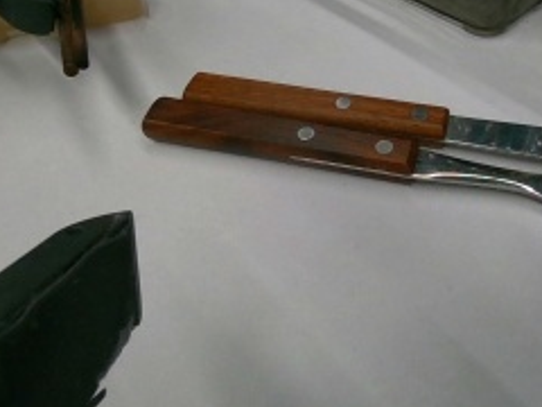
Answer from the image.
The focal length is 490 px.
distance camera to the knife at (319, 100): 171 millimetres.
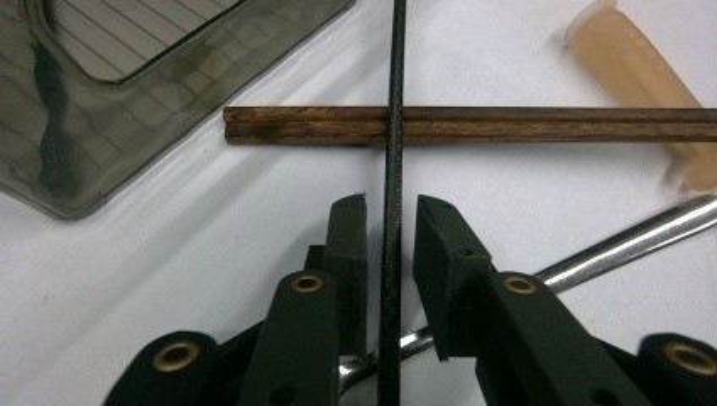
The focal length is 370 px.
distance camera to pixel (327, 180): 124 millimetres.
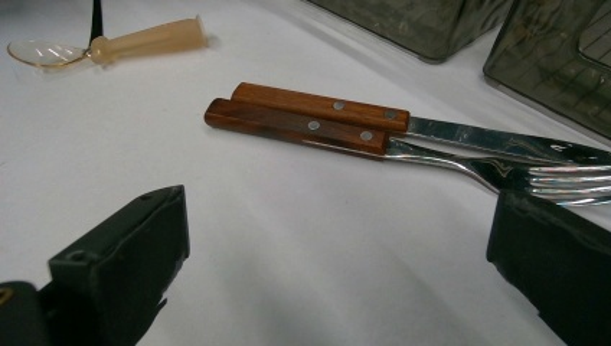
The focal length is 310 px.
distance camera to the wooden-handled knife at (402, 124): 154 millimetres.
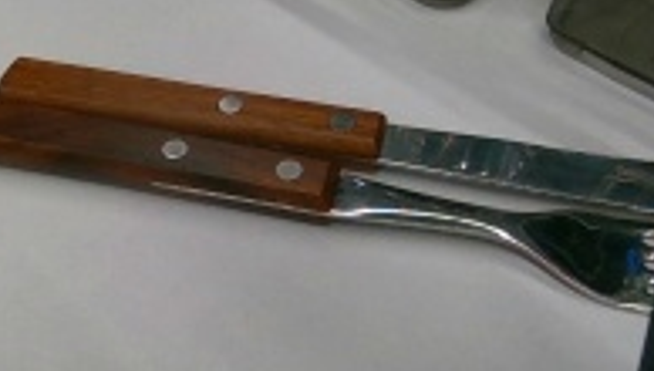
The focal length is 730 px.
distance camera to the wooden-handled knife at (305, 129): 169 millimetres.
